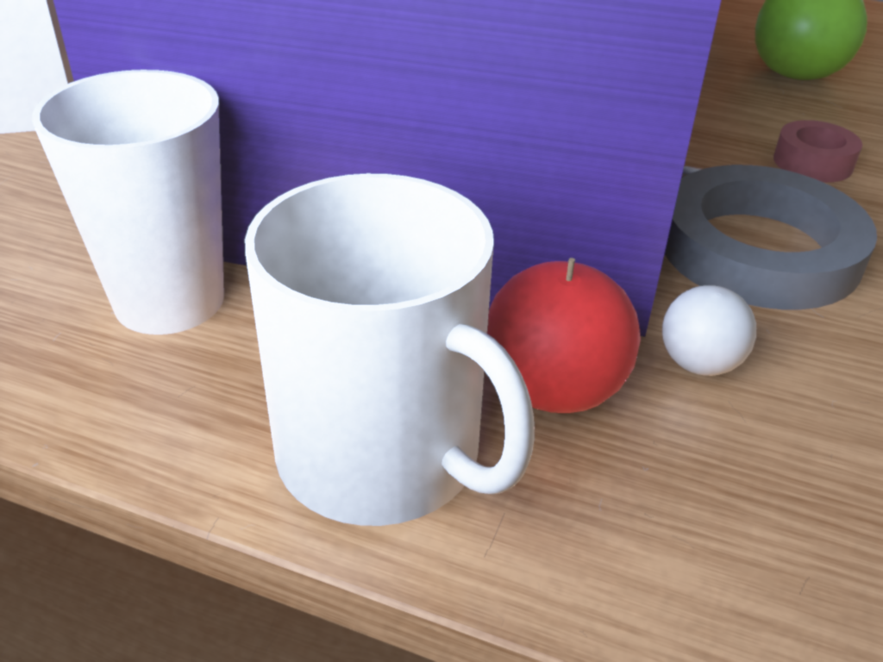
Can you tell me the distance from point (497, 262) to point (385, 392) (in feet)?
0.508

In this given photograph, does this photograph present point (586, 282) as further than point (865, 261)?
No

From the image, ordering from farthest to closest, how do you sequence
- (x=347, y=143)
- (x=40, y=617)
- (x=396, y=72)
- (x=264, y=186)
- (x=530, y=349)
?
1. (x=40, y=617)
2. (x=264, y=186)
3. (x=347, y=143)
4. (x=396, y=72)
5. (x=530, y=349)

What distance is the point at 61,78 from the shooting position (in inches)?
23.06

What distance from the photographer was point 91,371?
0.417m

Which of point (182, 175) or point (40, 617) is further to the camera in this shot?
point (40, 617)

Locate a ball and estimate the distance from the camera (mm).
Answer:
[709,330], 397 mm

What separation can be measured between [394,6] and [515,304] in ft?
0.449

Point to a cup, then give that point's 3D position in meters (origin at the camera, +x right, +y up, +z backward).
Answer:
[143, 190], at (-0.128, 0.060, -0.378)

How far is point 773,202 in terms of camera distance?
1.740 ft

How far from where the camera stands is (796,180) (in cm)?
52.6

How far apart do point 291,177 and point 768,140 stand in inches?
14.06

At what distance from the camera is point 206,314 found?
44.5 centimetres

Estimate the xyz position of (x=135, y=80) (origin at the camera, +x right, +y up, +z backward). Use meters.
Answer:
(-0.147, 0.120, -0.421)

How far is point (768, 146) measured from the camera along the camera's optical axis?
61.1 cm

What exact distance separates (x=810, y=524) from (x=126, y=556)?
3.809 ft

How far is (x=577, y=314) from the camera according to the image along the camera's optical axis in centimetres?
36.3

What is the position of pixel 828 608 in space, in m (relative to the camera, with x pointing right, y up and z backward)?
(0.144, -0.103, -0.326)

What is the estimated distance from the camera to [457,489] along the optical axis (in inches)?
14.26
